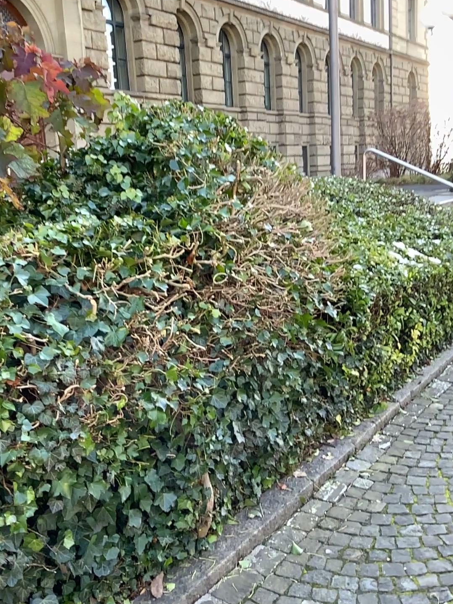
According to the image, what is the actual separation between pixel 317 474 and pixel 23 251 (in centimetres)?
203

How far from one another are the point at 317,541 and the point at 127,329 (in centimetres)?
130

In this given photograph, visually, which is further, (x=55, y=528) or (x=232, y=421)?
(x=232, y=421)

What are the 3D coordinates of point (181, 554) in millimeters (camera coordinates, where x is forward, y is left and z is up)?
(2740, 184, -1031)

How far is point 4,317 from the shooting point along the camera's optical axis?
6.85ft

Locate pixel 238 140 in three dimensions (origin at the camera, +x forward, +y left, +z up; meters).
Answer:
(4.12, -0.07, 0.99)

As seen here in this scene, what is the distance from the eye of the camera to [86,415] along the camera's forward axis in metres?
2.27

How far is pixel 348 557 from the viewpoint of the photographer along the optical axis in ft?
9.17

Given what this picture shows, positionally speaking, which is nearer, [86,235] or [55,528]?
[55,528]

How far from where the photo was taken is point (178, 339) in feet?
8.89

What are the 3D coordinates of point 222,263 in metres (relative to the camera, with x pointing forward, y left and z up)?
(3.06, 0.02, 0.18)

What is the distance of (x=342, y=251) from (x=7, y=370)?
2.79m

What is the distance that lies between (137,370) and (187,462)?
0.57 metres

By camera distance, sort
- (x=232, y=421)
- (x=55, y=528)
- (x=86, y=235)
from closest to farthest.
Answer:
(x=55, y=528), (x=86, y=235), (x=232, y=421)

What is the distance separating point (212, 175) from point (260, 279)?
0.59 meters

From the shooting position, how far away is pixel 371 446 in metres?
3.89

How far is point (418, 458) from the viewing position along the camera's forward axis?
365 centimetres

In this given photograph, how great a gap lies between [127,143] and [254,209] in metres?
0.73

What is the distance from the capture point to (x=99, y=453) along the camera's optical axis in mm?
2364

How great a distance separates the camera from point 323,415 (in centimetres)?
384

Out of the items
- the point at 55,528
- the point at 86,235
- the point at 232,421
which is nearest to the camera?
the point at 55,528

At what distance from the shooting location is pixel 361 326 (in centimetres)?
432
